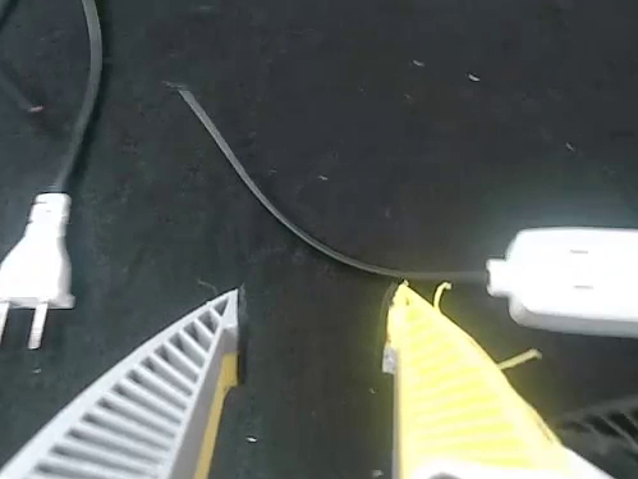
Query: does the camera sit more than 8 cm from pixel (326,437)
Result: Yes
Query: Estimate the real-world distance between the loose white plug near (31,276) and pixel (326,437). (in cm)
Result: The vector from the loose white plug near (31,276) to pixel (326,437) has a length of 11 cm.
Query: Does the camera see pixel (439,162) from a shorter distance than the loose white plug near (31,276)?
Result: No
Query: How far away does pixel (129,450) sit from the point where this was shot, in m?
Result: The estimated depth of pixel (129,450) from the camera is 0.08 m.
